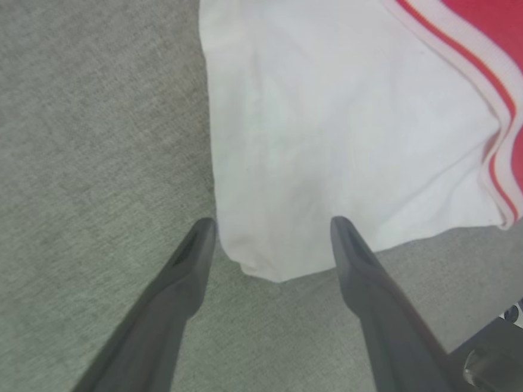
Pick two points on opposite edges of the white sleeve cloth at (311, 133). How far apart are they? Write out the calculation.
Physical size: about 12.5 cm
Edge pixels: (211, 143), (495, 117)
Size in pixels = sqrt((495 - 211)^2 + (143 - 117)^2) = 285 px
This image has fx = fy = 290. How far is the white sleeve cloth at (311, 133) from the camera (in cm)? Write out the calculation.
Distance = focal length * physical size / size in pixels = 290 * 12.5 / 285 = 12.7 cm
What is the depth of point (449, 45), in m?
0.121
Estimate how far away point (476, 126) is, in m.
0.128
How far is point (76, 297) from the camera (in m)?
0.113
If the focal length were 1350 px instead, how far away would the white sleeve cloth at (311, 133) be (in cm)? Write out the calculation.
Distance = focal length * physical size / size in pixels = 1350 * 12.5 / 285 = 59.2 cm
